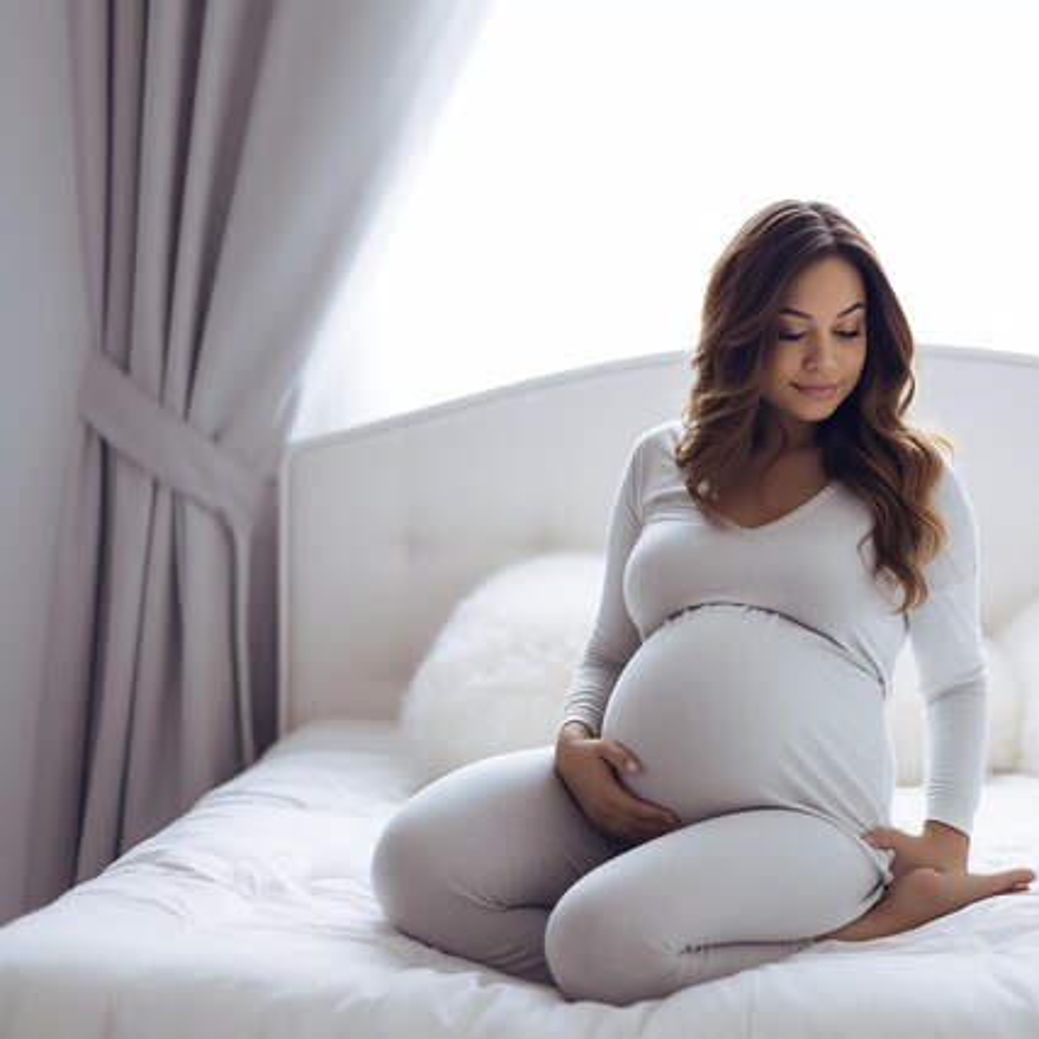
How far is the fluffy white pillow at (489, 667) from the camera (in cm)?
243.8
